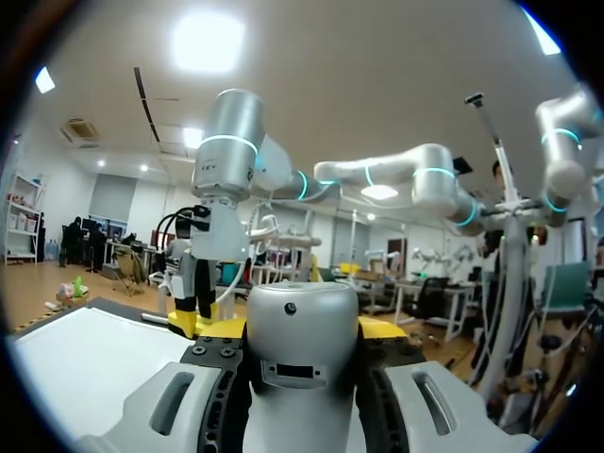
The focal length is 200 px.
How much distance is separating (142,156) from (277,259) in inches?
150.04

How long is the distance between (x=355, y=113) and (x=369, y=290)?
6.562ft

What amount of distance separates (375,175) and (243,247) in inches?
17.89

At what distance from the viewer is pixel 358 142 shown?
8.284ft

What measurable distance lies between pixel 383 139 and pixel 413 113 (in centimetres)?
65.1

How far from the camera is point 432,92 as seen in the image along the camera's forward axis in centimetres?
128.2

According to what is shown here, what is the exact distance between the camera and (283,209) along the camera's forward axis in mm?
4802

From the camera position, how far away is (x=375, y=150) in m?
2.621

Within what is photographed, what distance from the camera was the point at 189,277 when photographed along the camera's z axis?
23.8 cm

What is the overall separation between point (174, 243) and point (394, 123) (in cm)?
404.3

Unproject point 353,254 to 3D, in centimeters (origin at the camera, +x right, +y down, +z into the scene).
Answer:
(111.2, 49.7, 468.9)

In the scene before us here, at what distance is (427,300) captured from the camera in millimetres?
2059

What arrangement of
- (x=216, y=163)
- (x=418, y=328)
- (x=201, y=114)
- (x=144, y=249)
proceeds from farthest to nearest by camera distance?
(x=144, y=249) → (x=418, y=328) → (x=201, y=114) → (x=216, y=163)

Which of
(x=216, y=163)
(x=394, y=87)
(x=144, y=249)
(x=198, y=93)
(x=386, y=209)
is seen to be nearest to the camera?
(x=216, y=163)

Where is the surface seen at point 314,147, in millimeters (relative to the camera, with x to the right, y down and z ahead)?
(117, -1291, 2812)

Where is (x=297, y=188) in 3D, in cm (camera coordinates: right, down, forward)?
(-2.6, -13.0, 56.4)

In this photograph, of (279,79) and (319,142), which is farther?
(319,142)

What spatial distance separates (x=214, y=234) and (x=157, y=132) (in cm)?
345.7

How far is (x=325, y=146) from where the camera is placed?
2.747 m

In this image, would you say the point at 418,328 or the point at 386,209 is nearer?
the point at 418,328

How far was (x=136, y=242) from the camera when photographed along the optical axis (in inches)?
129.62

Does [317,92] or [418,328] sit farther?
[418,328]

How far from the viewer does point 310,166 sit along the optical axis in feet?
11.211
